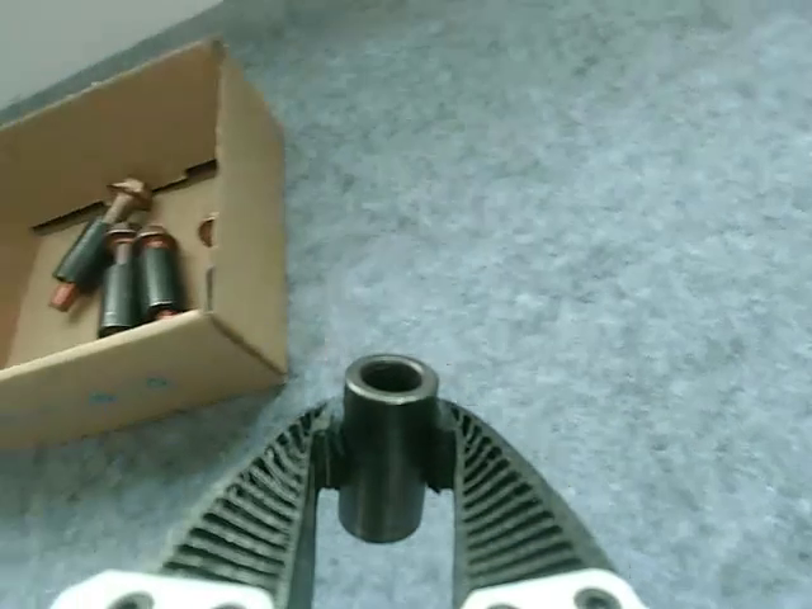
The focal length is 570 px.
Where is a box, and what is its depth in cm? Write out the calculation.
Location: (179, 123)
Opposite edges: (143, 65), (143, 419)
Size in the image = 419 - 65 = 354 px
Actual size: about 15.8 cm
Distance = focal length * actual size / size in the image = 570 * 15.8 / 354 = 25.4 cm
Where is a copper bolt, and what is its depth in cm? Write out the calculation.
Location: (133, 197)
Opposite edges: (118, 183), (130, 214)
Size in the image = sqrt((130 - 118)^2 + (214 - 183)^2) = 33 px
Actual size: about 1.6 cm
Distance = focal length * actual size / size in the image = 570 * 1.6 / 33 = 27.6 cm
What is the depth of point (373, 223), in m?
0.242
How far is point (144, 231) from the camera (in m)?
0.254
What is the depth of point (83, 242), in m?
0.269
